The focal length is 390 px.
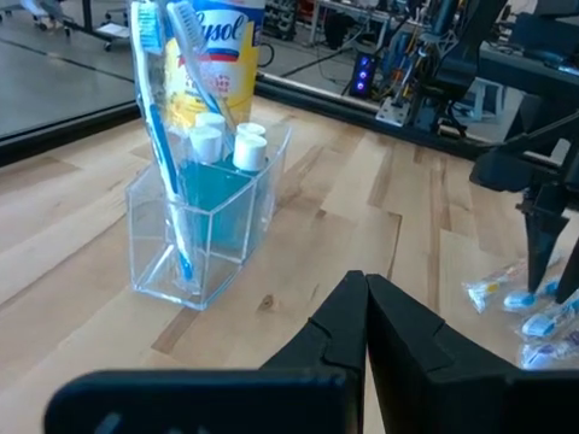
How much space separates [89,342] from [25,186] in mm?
193

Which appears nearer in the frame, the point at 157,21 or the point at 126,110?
the point at 157,21

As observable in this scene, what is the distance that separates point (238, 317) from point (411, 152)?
0.460m

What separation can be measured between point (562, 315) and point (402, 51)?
508 mm

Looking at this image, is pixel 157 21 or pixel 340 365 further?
pixel 157 21

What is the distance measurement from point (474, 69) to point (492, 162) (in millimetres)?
354

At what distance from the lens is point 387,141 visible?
2.128 feet

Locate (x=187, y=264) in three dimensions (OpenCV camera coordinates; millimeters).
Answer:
(-66, 32, 265)

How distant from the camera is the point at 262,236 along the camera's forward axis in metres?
0.348

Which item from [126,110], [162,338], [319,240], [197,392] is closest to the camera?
[197,392]

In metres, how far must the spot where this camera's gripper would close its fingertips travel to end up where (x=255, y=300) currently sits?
0.187

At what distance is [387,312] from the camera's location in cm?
7.8

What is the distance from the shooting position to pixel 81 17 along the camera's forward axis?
3893 mm

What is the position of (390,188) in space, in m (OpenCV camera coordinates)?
(0.128, -0.036, 0.487)

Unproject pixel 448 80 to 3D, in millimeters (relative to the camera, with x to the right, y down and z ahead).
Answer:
(248, -214, 589)

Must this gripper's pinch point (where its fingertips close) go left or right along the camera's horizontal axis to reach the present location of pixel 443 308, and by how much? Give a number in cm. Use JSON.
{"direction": "right", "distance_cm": 10.5}

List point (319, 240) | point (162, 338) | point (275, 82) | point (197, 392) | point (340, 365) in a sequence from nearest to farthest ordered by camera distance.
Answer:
point (197, 392), point (340, 365), point (162, 338), point (319, 240), point (275, 82)

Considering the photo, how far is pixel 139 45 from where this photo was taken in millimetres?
259

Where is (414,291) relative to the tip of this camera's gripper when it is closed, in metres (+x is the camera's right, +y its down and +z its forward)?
(0.084, 0.043, 0.213)

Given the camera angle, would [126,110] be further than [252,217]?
Yes

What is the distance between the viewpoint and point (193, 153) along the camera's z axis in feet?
0.908

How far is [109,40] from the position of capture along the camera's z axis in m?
4.055

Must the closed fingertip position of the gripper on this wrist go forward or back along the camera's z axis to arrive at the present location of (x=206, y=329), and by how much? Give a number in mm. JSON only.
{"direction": "forward", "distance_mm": 148}

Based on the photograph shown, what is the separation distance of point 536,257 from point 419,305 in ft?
0.958

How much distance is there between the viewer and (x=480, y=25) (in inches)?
21.20

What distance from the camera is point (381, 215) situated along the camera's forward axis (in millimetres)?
426

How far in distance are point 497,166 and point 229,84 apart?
301 mm
